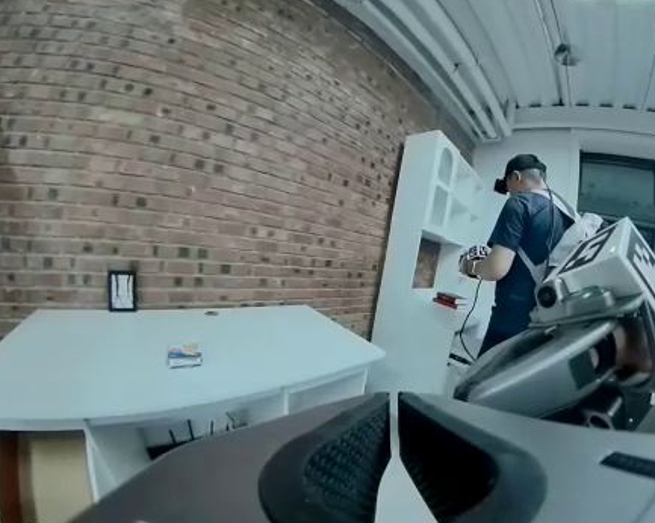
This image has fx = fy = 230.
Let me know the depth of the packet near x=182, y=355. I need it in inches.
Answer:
21.9 inches.
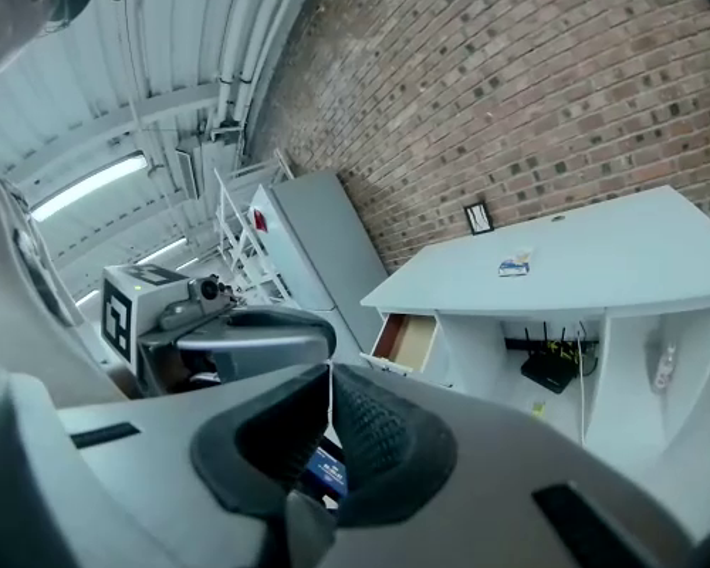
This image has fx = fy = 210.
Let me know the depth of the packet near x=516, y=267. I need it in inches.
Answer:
21.9 inches.
